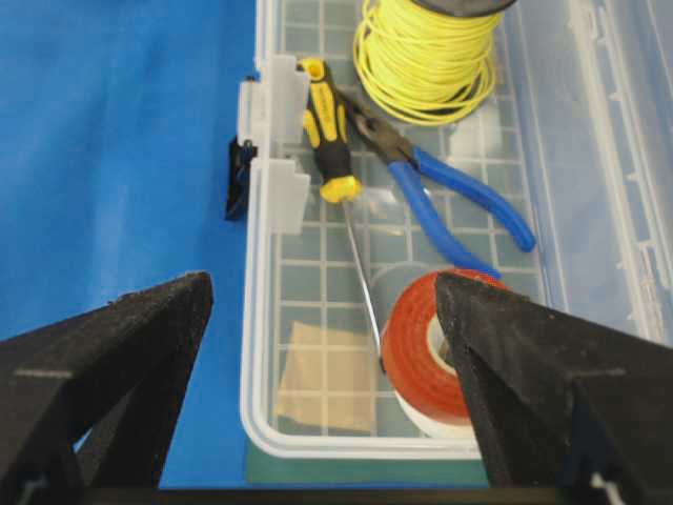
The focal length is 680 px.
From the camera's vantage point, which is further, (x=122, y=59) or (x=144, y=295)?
(x=122, y=59)

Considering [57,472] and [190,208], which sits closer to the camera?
[57,472]

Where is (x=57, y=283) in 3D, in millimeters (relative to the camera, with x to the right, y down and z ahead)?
(-149, 12, 371)

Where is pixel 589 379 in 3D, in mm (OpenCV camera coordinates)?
(33, 15, 88)

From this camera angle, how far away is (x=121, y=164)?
402mm

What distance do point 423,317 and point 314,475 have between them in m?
0.097

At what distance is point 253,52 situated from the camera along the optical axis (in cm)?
43.9

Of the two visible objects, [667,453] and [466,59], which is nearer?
[667,453]

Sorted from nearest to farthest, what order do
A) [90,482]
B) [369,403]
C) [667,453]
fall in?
1. [667,453]
2. [90,482]
3. [369,403]

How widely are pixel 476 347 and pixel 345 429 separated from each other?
0.753 ft

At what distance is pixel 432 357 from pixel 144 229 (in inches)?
7.02

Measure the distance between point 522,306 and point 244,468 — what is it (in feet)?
0.826

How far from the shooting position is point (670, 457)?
7.7cm

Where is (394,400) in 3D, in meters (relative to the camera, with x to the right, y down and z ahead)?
(0.033, 0.072, 0.356)

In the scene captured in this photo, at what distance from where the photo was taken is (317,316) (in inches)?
14.71

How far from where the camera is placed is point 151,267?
0.379 metres

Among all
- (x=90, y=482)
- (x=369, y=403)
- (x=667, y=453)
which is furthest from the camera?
(x=369, y=403)

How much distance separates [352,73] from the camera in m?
0.440

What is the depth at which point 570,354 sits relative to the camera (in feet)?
0.317

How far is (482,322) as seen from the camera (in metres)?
0.125

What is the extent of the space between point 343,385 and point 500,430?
0.783ft

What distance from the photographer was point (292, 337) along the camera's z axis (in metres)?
0.368

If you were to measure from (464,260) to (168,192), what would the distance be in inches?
6.85
